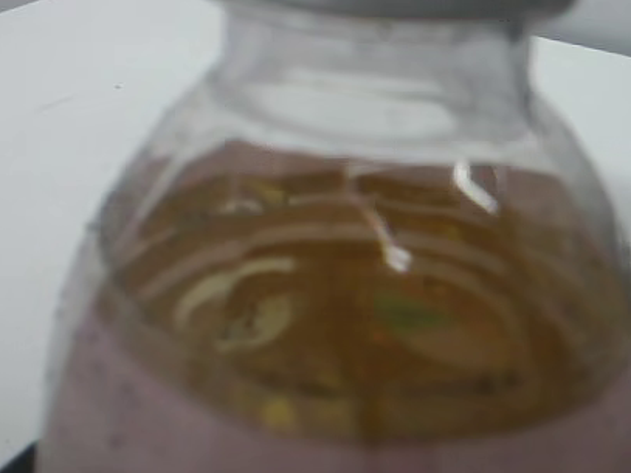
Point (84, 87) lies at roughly 19.2 in from the camera.
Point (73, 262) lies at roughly 13.4 in from the camera.
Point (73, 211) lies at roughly 14.7 in from the camera.
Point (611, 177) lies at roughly 17.3 in from the camera.
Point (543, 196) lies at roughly 16.3 in from the camera.
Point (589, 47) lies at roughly 25.0 in from the camera.
